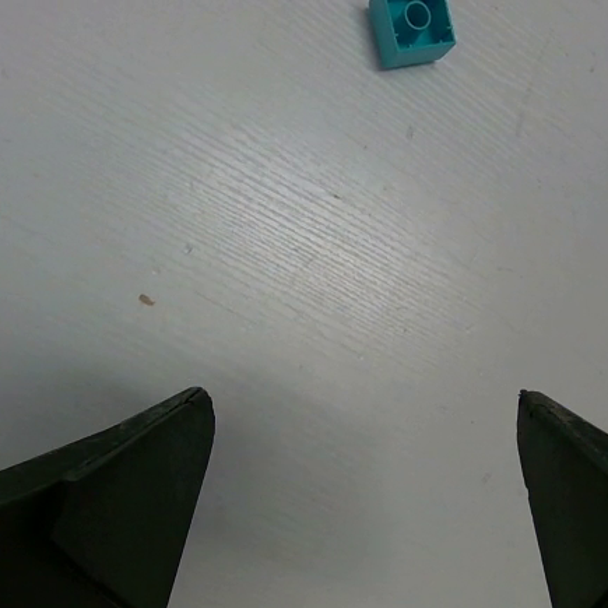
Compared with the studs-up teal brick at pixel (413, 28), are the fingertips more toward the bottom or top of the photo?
Bottom.

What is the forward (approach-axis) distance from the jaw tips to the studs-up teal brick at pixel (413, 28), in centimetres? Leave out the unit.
19.1

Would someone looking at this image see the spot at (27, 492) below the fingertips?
Yes.

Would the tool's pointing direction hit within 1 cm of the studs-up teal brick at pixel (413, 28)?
No.

